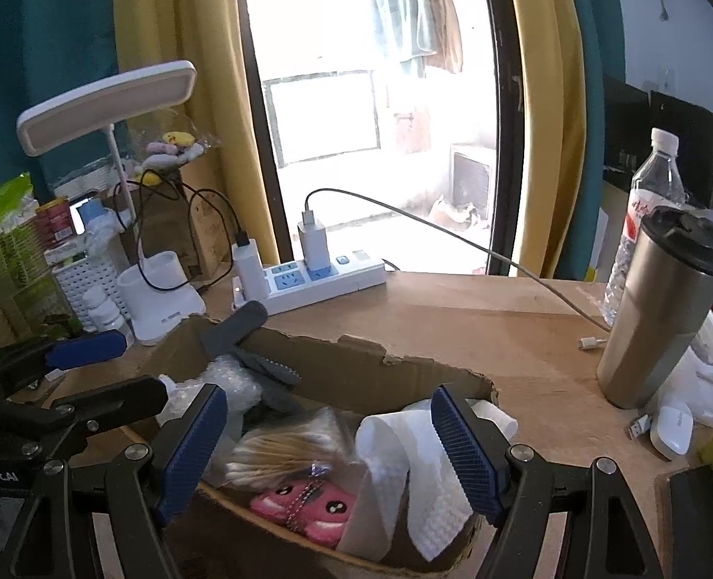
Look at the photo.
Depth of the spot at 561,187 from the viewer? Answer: 73.0 cm
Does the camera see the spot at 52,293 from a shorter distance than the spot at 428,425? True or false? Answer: false
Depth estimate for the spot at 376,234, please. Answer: 206.8 cm
